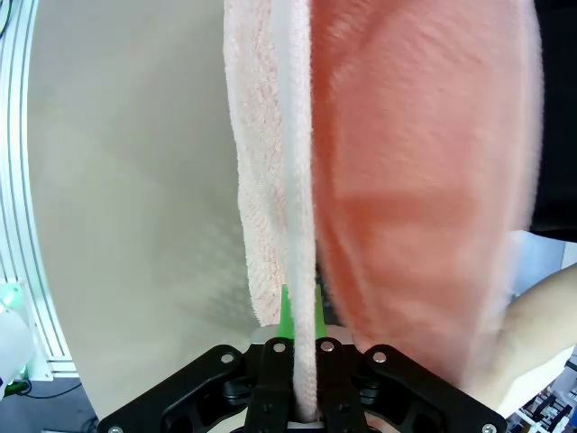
The actual distance between the surface at (77, 50) and the surface at (211, 307) is close to 430mm.
From the viewpoint of this photo, the surface at (77, 50) is 338mm away.
distance from the surface at (17, 308) to the surface at (118, 145) is roughly 441mm
